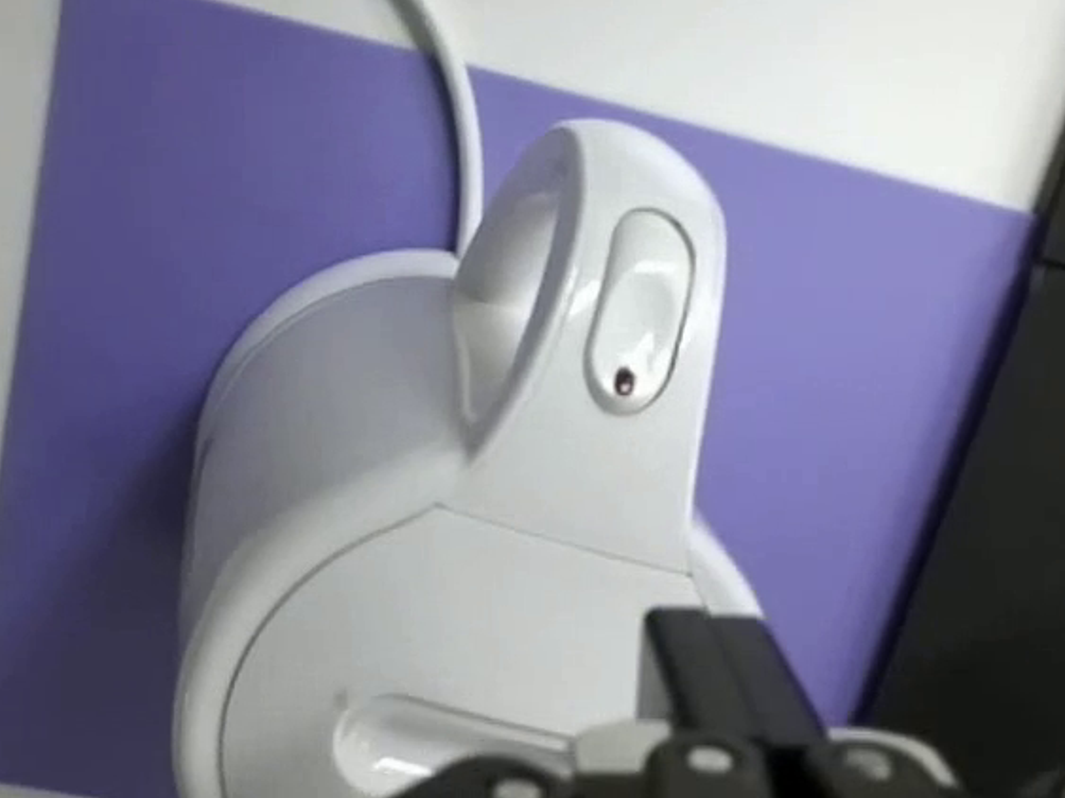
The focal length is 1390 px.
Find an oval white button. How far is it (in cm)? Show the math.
Pixel: (645, 303)
Edges: (619, 412), (663, 218)
Apparent span = √((663 − 619)² + (412 − 218)²) = 199 px
Physical span ≈ 3.6 cm
Distance = focal length × physical span ÷ apparent span = 1390 × 3.6 ÷ 199 = 25.1 cm
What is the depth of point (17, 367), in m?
0.410
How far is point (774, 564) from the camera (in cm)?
46.1
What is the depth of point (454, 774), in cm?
12.3
